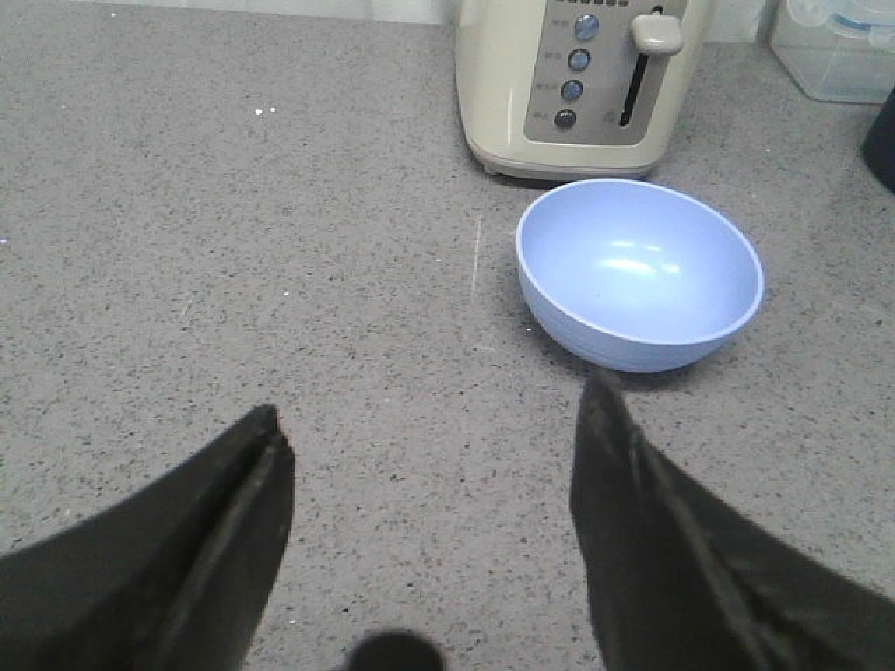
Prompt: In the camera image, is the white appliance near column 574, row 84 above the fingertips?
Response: yes

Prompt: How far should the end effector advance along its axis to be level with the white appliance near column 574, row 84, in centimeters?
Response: approximately 35.9 centimeters

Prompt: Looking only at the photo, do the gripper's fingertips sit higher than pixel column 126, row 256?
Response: no

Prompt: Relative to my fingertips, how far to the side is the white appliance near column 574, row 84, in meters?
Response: right by 0.085 meters

